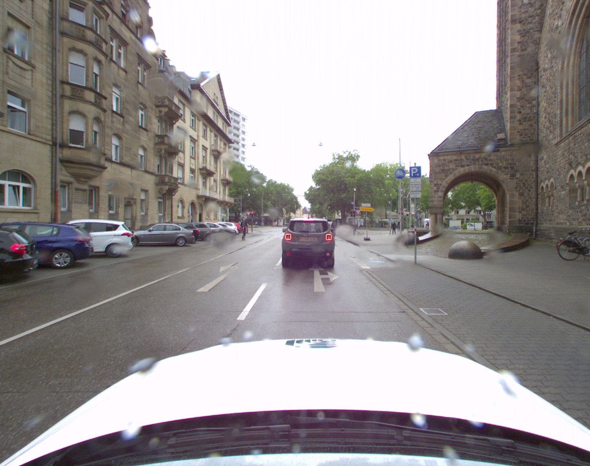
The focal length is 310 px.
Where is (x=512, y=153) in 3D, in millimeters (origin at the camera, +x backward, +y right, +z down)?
(-21443, 15658, -5680)

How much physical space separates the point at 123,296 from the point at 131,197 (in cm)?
2113

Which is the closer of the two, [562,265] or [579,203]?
[562,265]

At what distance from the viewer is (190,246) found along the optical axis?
20.7m

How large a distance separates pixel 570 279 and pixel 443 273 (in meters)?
2.83

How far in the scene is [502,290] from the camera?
6514mm

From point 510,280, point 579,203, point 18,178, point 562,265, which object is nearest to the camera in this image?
point 510,280

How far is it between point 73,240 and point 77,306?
5.68m

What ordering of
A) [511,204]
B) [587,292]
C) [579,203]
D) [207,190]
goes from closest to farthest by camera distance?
[587,292] → [579,203] → [511,204] → [207,190]

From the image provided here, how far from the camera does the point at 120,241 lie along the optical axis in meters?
13.5

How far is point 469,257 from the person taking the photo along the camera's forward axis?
39.3 feet

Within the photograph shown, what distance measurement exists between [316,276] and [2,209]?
15.8 meters

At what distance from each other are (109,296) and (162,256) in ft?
27.4

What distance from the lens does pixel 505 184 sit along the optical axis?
21.9 metres

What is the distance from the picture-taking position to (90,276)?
954 cm

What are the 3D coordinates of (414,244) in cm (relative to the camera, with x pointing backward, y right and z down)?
(-1893, 743, 70)

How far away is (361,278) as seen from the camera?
327 inches

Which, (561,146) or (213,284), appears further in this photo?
(561,146)

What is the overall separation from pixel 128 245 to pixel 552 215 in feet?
76.7

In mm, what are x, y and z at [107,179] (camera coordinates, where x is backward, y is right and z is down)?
(-22207, -13166, -3766)

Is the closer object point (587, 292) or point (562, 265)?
point (587, 292)

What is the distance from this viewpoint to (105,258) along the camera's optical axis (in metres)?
13.2

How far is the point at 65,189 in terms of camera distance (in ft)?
61.6
